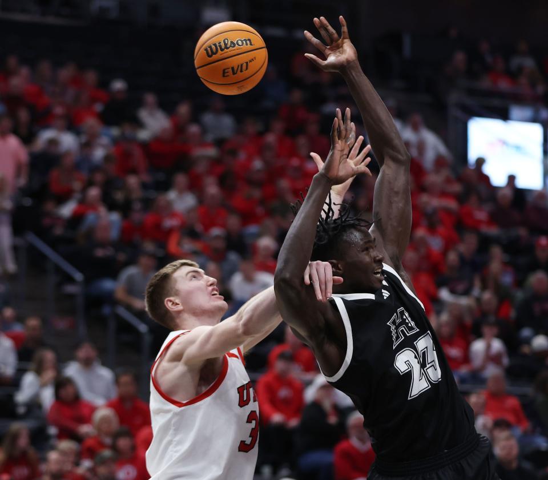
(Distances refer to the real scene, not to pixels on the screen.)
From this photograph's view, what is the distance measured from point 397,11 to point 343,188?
1741 centimetres

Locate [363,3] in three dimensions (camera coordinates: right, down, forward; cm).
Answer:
(197, -520, 2100)

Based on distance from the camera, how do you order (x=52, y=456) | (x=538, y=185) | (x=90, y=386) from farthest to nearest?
1. (x=538, y=185)
2. (x=90, y=386)
3. (x=52, y=456)

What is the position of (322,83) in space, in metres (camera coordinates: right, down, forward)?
(0.93, -2.98, 18.14)

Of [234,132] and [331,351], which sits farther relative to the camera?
[234,132]

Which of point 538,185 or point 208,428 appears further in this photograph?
point 538,185

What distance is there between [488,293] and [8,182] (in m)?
6.40

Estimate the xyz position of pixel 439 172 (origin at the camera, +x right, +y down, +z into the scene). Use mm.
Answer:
(2858, -1171, 16484)

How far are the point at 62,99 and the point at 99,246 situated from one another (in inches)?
154

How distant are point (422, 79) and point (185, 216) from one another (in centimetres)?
875

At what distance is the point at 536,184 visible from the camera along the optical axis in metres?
18.8

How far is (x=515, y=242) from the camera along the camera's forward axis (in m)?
15.4

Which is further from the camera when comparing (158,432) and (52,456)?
(52,456)

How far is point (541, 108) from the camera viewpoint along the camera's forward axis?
1941 cm

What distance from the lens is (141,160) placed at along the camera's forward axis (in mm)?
13711

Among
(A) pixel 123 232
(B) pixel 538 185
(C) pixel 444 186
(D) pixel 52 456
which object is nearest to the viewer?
(D) pixel 52 456

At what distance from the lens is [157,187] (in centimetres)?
1415

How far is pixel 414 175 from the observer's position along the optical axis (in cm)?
1641

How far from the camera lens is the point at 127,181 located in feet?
41.1

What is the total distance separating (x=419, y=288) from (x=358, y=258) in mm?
8871

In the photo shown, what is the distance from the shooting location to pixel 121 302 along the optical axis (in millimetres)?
11031

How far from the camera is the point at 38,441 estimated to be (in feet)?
30.6

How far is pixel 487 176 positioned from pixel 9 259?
9057 millimetres
